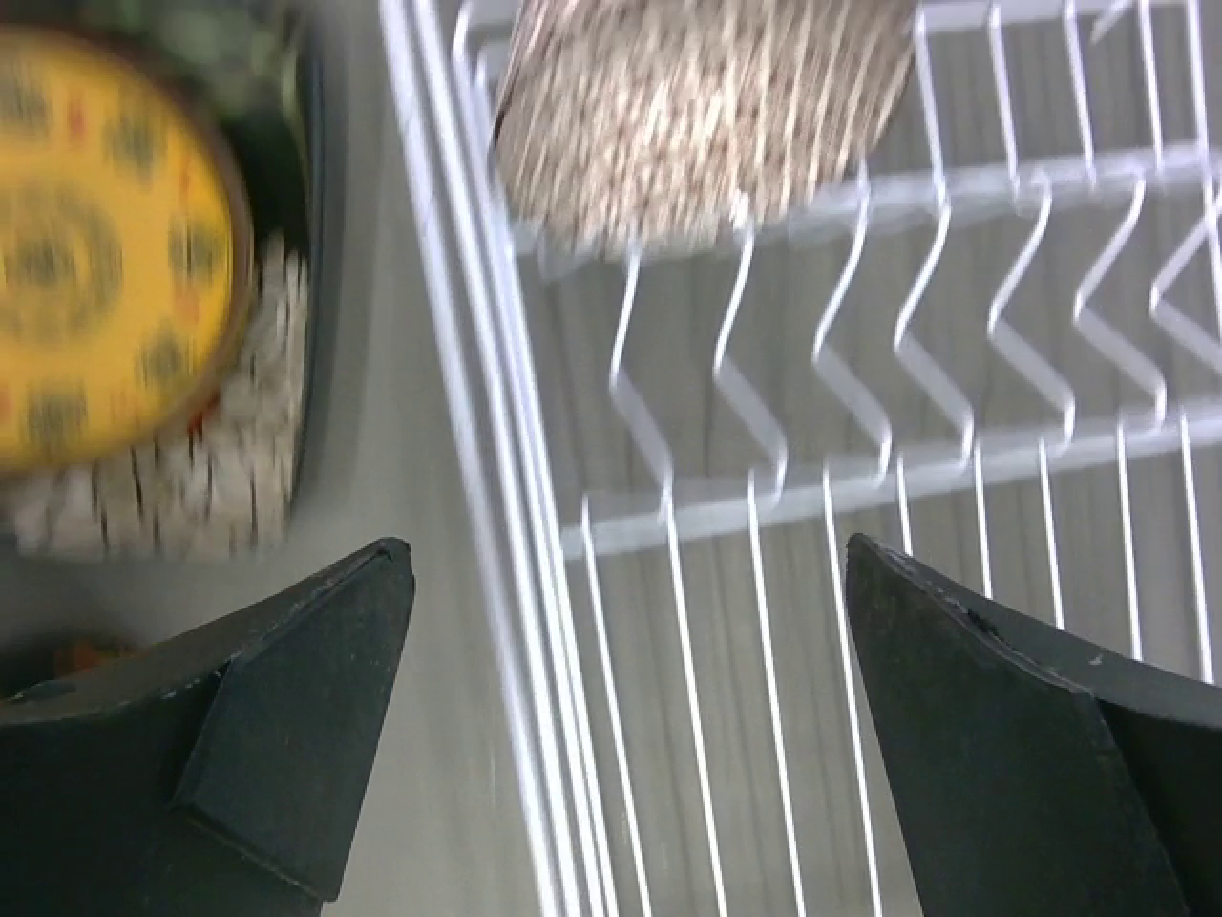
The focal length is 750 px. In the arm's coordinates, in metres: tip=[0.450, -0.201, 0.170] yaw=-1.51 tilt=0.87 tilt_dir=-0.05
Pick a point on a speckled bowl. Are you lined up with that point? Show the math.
Speckled bowl: at (695, 106)
Spot straight below the gripper: (583, 508)
Gap right in the image ≈ 0.032 m
Gap up in the image ≈ 0.129 m
Image right, in the arm's axes = (cos(yaw), sin(yaw)) = (cos(-1.51), sin(-1.51)) = (0.061, -0.998)
Image up, in the arm's axes = (-sin(yaw), cos(yaw)) = (0.998, 0.061)
Move = gap right * image right + gap up * image up = 0.032 * (0.061, -0.998) + 0.129 * (0.998, 0.061) = (0.131, -0.024) m
Target = tip + move = (0.450, -0.201) + (0.131, -0.024) = (0.581, -0.225) m
Distance to move = sqrt(0.131^2 + (-0.024)^2) = 0.133 m
Lined up (within 0.02 m)? 0.133 >= 0.02, so no
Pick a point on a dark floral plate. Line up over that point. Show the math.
Dark floral plate: at (172, 507)
Spot straight below the gripper: (583, 508)
Gap right in the image ≈ -0.146 m
Gap up in the image ≈ 0.003 m
Image right, in the arm's axes = (cos(yaw), sin(yaw)) = (cos(-1.51), sin(-1.51)) = (0.061, -0.998)
Image up, in the arm's axes = (-sin(yaw), cos(yaw)) = (0.998, 0.061)
Move = gap right * image right + gap up * image up = -0.146 * (0.061, -0.998) + 0.003 * (0.998, 0.061) = (-0.006, 0.146) m
Target = tip + move = (0.450, -0.201) + (-0.006, 0.146) = (0.444, -0.055) m
Distance to move = sqrt((-0.006)^2 + 0.146^2) = 0.146 m
Lined up to begin with (within 0.02 m)? 0.146 >= 0.02, so no
